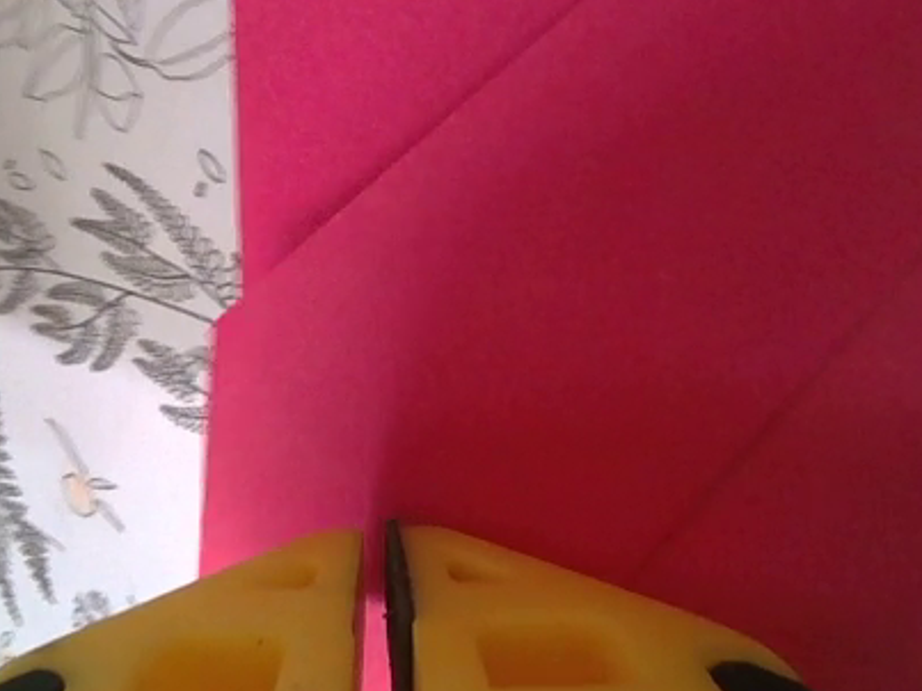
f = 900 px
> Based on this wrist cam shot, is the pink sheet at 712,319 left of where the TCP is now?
no
